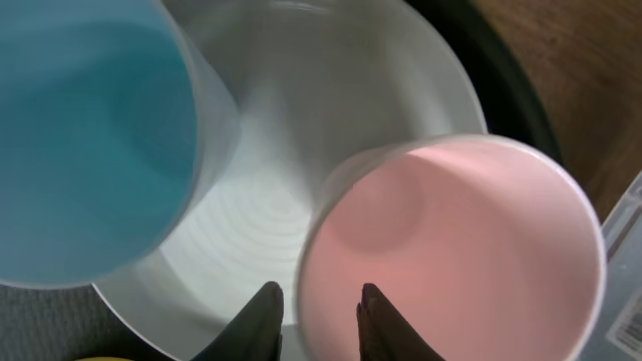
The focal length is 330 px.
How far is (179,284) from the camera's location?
165mm

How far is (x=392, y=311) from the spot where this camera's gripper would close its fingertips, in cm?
2.7

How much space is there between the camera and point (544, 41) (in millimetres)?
162

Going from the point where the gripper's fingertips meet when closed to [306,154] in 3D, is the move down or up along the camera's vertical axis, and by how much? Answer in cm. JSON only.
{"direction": "up", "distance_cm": 4.7}

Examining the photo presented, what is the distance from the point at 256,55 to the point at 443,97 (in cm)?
8.8

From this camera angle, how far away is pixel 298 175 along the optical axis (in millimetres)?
160

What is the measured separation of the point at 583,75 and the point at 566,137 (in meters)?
0.032

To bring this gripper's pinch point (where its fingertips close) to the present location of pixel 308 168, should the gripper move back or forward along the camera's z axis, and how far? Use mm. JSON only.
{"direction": "forward", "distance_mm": 65}

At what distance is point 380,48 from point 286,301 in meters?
0.133

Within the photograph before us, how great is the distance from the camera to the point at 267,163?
159 mm

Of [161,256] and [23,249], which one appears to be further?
[161,256]

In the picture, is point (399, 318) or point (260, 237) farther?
point (260, 237)

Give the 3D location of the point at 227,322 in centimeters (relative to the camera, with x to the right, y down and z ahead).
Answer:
(-4.8, 7.5, 17.0)

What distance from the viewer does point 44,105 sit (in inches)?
4.16

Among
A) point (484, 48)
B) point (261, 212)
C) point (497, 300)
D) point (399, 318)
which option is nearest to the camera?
point (399, 318)

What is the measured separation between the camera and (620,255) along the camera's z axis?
6.45 inches

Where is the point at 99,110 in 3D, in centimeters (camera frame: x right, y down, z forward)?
(-8.7, -2.7, 12.8)

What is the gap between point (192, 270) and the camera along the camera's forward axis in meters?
0.166

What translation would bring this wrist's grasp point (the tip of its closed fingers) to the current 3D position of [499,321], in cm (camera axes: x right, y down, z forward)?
(5.9, 1.2, 1.1)

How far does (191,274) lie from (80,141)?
0.268 ft

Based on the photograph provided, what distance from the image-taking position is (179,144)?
5.95 inches

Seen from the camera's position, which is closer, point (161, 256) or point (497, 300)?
point (497, 300)

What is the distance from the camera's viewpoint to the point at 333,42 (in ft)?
0.490

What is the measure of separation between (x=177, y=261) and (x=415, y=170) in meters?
0.127

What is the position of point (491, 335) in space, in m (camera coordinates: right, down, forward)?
(0.056, 0.051, 0.105)

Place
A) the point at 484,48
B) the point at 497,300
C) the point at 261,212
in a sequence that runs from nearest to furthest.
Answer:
the point at 497,300 → the point at 484,48 → the point at 261,212
